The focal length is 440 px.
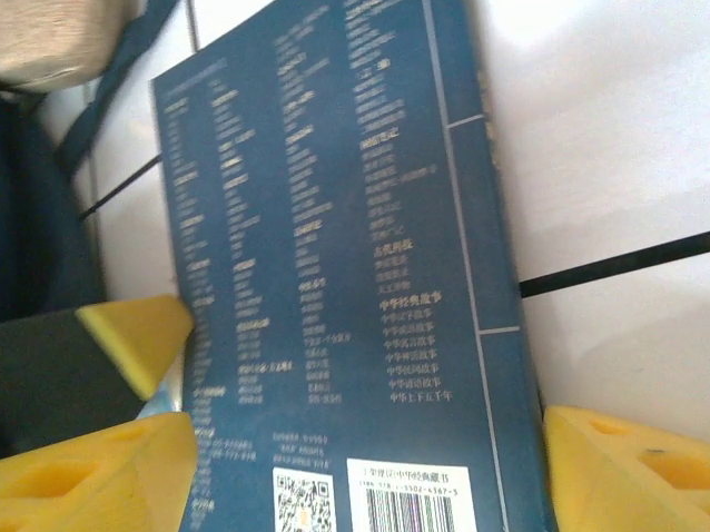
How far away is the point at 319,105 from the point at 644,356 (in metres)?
0.105

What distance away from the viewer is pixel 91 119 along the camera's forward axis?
239 mm

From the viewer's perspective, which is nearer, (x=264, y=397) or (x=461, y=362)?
(x=461, y=362)

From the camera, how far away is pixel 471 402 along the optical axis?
0.321ft

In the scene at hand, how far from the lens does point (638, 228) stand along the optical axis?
9.2 cm

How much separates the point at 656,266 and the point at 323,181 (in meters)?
0.084

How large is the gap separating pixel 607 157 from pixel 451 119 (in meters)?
0.036

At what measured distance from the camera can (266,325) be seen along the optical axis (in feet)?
0.452

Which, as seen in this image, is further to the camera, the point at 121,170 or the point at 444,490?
the point at 121,170

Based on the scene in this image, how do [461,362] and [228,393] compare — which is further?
[228,393]

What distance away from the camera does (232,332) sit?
0.147 m

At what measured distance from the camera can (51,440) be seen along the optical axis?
0.396ft

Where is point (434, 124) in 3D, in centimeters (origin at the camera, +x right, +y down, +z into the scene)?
(2.0, -3.5, 10.9)

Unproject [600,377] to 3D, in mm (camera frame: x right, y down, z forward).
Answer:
(53, 24, 95)

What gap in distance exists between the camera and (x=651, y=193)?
0.299 ft

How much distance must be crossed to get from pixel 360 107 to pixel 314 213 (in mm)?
32

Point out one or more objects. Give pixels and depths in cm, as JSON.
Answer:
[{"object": "blue paperback book", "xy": [333, 255], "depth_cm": 12.4}]

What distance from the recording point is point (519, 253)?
106mm
